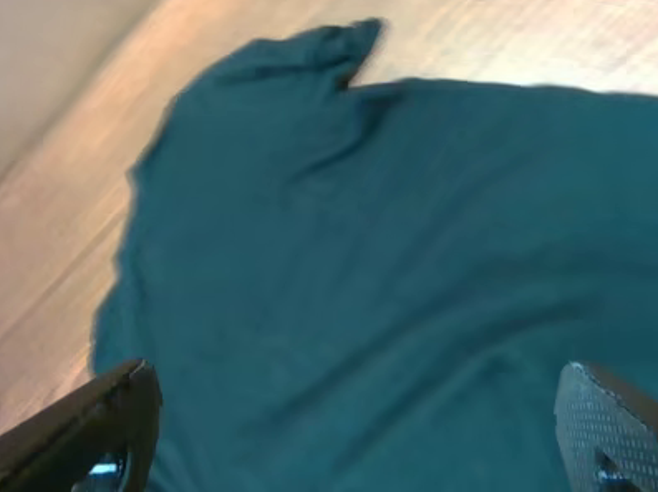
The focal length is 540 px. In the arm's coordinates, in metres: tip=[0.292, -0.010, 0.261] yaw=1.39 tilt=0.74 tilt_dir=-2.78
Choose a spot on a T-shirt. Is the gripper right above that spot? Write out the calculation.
T-shirt: at (411, 241)
Spot straight below the gripper: (543, 322)
Error right in the picture ≈ -0.087 m
Error up in the picture ≈ 0.054 m
Picture right, in the arm's axes = (cos(yaw), sin(yaw)) = (cos(1.39), sin(1.39)) = (0.180, 0.984)
Picture up, in the arm's axes = (-sin(yaw), cos(yaw)) = (-0.984, 0.180)
Move = error right × picture right + error up × picture up = -0.087 × (0.180, 0.984) + 0.054 × (-0.984, 0.180) = (-0.069, -0.076) m
Target = tip + move = (0.292, -0.010) + (-0.069, -0.076) = (0.223, -0.086) m
Length of the move = √((-0.069)² + (-0.076)²) = 0.103 m
Lined up (within 0.02 m)? 0.103 ≥ 0.02, so no
